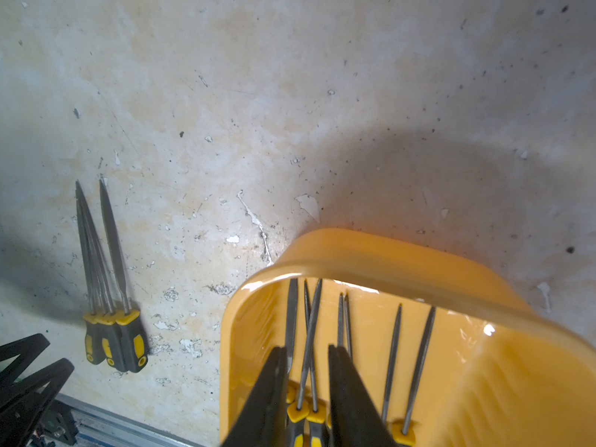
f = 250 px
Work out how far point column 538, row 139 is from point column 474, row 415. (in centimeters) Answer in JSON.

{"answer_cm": 17}

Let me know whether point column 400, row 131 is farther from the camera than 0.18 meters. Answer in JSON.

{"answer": false}

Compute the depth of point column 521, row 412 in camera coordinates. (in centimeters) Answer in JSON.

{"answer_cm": 14}

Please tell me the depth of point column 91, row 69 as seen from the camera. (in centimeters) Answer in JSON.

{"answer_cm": 16}

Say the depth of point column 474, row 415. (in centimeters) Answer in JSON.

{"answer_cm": 17}

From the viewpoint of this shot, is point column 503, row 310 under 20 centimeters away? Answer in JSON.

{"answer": true}

